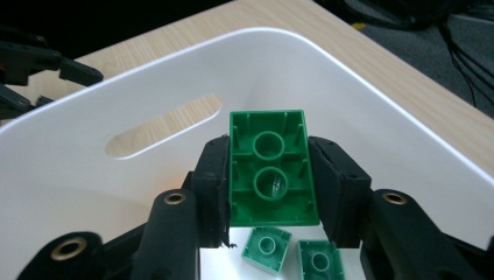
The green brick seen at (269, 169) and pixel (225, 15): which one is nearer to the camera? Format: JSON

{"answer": "green brick seen at (269, 169)"}

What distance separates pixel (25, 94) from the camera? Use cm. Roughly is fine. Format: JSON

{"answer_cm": 34}

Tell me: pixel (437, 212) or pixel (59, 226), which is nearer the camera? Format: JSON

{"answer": "pixel (437, 212)"}

